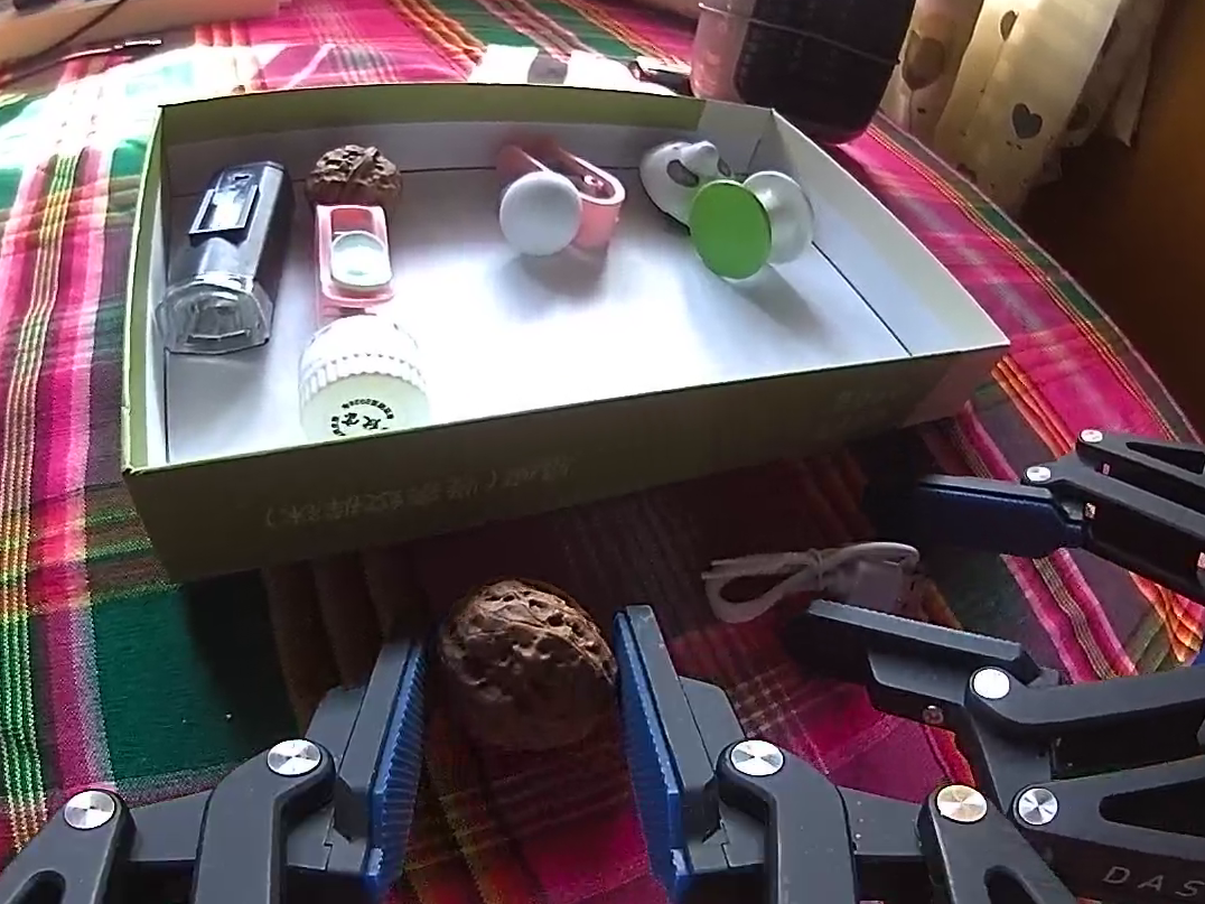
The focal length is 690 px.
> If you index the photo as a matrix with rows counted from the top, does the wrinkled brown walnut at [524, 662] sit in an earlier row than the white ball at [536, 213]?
no
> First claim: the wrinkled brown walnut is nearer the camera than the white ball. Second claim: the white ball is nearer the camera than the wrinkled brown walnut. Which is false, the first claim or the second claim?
the second claim
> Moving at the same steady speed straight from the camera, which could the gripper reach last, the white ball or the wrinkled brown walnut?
the white ball
